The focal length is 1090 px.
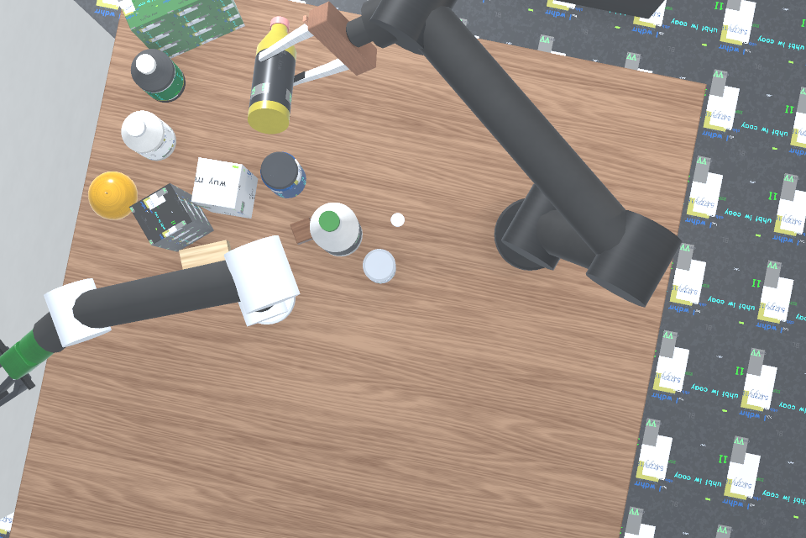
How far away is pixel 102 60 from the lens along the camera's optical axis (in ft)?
8.388

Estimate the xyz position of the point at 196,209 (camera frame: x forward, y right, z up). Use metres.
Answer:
(1.820, -0.345, 0.099)

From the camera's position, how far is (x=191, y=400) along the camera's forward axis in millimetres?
1876

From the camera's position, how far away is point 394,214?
1.886m

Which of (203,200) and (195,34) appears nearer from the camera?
(203,200)

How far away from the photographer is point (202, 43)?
189.0cm

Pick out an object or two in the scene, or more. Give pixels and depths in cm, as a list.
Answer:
- box (224, 187): 169.9 cm

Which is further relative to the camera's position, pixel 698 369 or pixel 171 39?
pixel 698 369

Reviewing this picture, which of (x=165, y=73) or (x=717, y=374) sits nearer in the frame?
(x=165, y=73)

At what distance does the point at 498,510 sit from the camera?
187.0 cm

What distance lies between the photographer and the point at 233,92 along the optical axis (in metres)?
1.895

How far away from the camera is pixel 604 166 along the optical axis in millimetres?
1891

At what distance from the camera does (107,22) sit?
8.761 ft

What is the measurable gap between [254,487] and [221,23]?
0.789 m

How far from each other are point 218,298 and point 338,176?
0.589m

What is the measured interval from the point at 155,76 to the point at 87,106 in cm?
82.1

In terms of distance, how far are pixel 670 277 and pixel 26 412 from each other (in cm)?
156.0

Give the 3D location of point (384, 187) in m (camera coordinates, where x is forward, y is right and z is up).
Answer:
(1.889, -0.031, 0.142)
